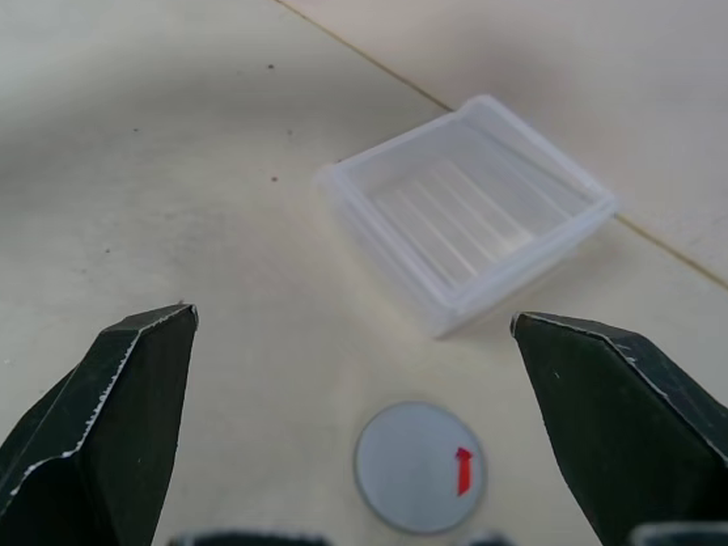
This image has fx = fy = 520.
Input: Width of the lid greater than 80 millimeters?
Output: no
